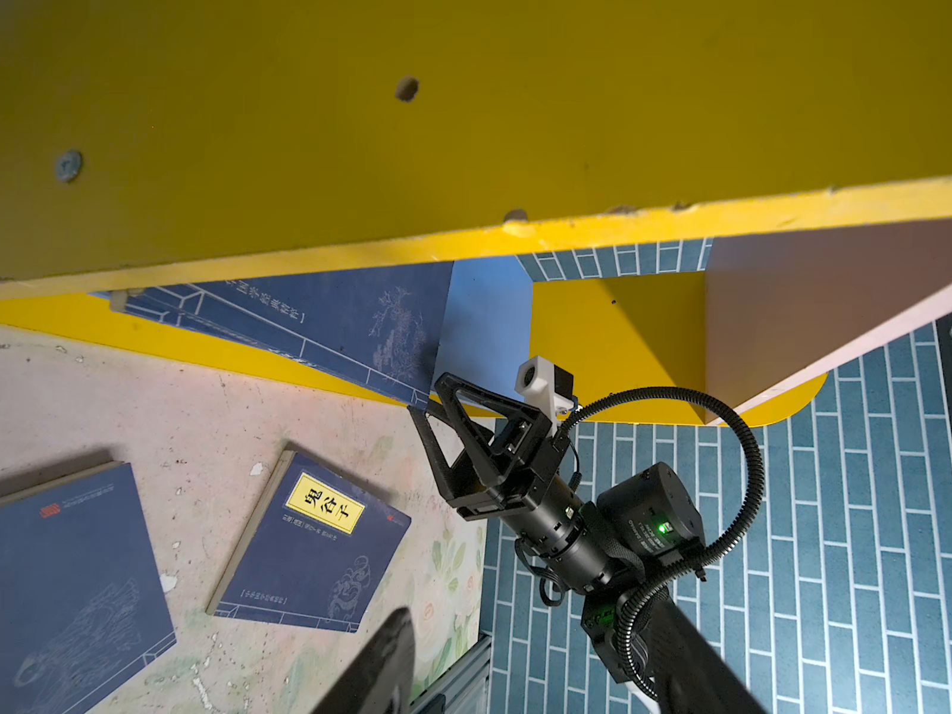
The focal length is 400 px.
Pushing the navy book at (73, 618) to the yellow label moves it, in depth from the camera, farther
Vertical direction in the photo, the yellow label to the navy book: down.
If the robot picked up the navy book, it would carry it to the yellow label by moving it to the right in the frame.
